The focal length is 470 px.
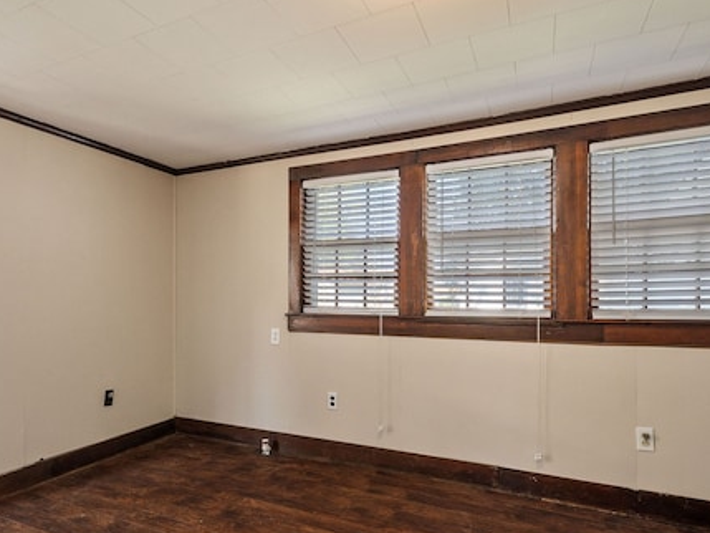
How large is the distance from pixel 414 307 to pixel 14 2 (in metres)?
2.68

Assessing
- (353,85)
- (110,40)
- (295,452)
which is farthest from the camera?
(295,452)

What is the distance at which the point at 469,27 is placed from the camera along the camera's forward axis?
216cm

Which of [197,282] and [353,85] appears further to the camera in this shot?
[197,282]

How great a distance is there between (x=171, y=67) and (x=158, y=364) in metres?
2.57

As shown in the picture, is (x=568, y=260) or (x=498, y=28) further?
(x=568, y=260)

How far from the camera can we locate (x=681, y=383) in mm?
2750

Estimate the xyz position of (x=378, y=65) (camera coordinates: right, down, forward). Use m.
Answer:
(0.10, -1.00, 2.46)

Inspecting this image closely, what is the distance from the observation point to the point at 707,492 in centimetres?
266

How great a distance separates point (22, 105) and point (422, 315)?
2.85 metres

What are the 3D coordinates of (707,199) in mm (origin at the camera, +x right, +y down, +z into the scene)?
(1880, -349, 2786)

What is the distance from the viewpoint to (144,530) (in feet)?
7.50

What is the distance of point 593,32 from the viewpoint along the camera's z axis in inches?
88.5

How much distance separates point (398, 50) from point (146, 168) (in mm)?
2526

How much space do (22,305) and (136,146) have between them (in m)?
1.45

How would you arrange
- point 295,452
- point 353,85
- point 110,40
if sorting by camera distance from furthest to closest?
point 295,452
point 353,85
point 110,40

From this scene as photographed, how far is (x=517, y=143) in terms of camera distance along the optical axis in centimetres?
315

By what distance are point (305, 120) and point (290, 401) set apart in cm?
210

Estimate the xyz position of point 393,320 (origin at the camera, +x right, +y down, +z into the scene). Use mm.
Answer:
(255, 392, 3392)

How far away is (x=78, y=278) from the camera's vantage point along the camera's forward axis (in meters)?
3.23

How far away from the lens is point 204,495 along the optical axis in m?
2.75

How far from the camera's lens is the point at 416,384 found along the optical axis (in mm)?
3304
